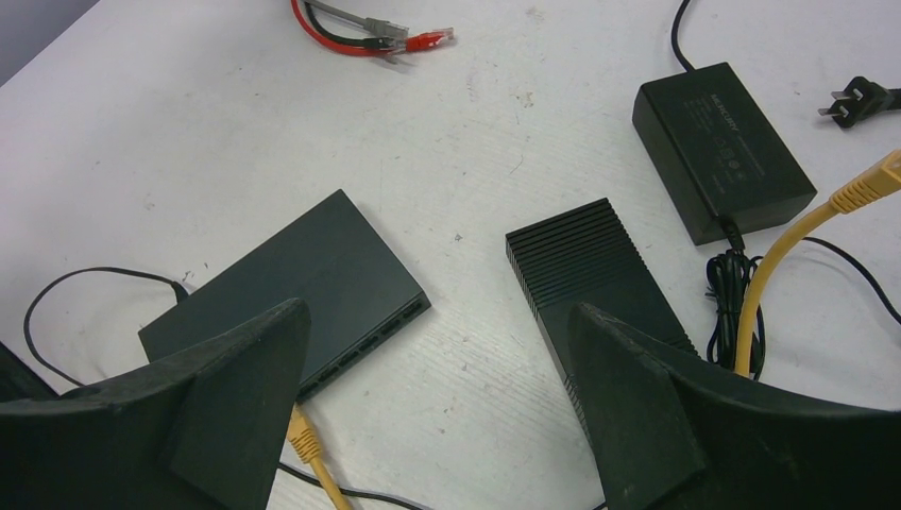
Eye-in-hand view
Operator: In comparison with the yellow plug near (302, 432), is the small wall adapter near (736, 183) positioned left or right in the photo?
(a) left
(b) right
Robot: (b)
Operator: Ignoring left and right, is the small wall adapter up or down from the yellow plug in the picture?
(a) down
(b) up
Robot: (b)
Operator: Is 7 cm forward too far, in the sense that the gripper's fingertips would go past the small wall adapter?
(a) No
(b) Yes
Robot: (a)
